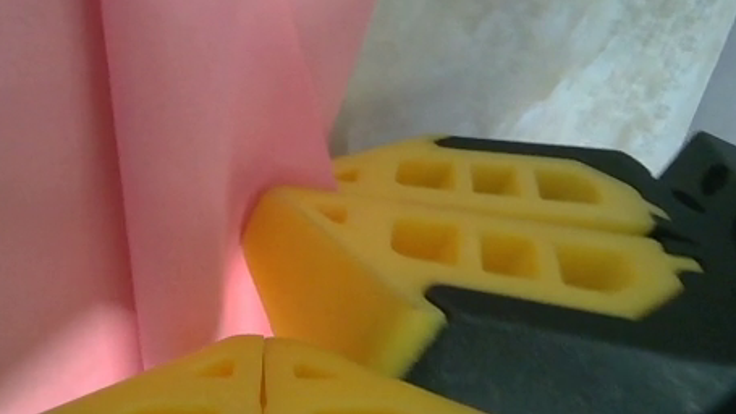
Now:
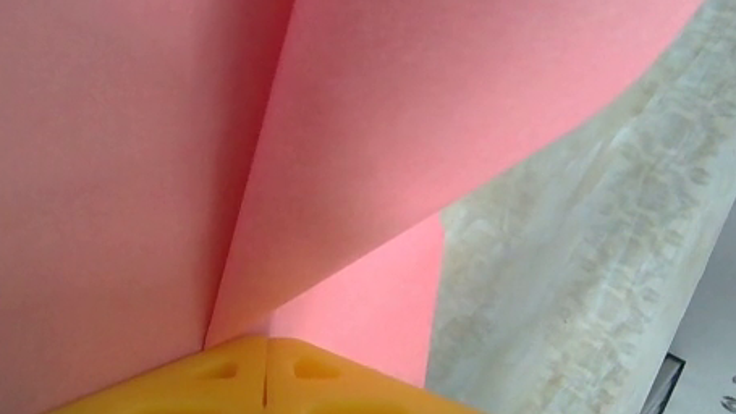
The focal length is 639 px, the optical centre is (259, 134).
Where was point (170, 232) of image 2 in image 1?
[70, 155]
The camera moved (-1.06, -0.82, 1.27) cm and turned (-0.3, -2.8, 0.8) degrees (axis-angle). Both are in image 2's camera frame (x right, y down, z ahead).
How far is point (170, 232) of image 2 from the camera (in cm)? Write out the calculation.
Same point in image 1: (70, 155)
Lens distortion: small
With the camera's turn undone = (70, 155) rotated by (0.3, 2.8, -0.8) degrees = (104, 154)
Parallax in y = 154 - 232 = -78 px
Pixels from centre = 154 - 134 = 20 px
Depth = (focal length * move down - pixels from centre * move ahead) / parallax = (639 * (-0.82) - 20 * 1.27) / (-78) = (-523.98 - 25.4) / (-78) = -549.38 / (-78) = 7.0 cm
